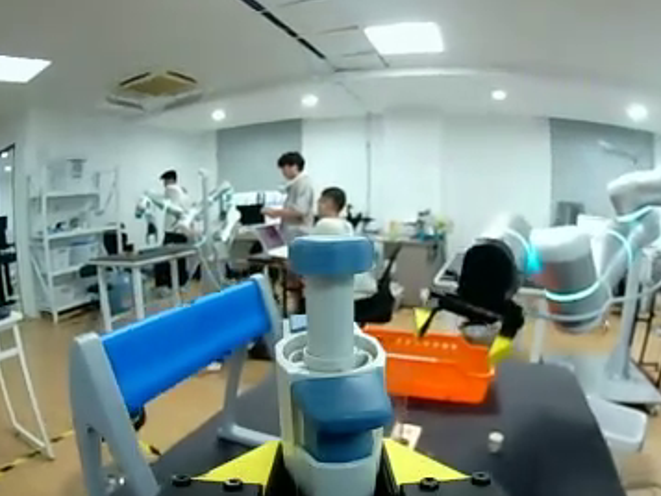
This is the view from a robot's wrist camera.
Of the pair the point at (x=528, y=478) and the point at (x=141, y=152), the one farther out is the point at (x=141, y=152).
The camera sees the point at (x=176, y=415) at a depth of 1.96 m.
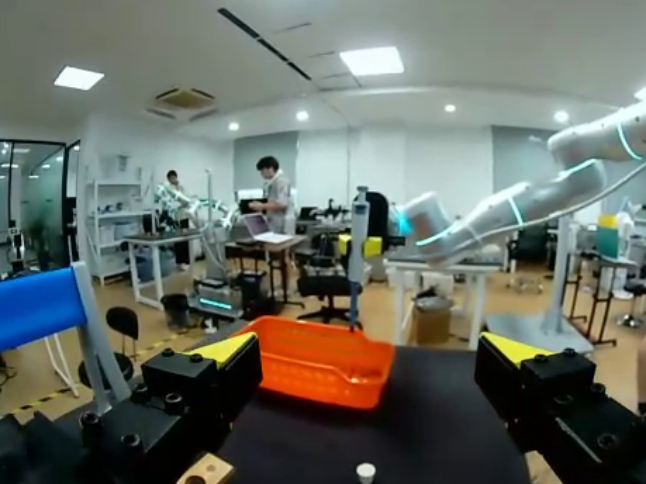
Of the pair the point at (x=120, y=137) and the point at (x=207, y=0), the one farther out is the point at (x=120, y=137).
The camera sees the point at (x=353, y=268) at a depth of 0.44 m.
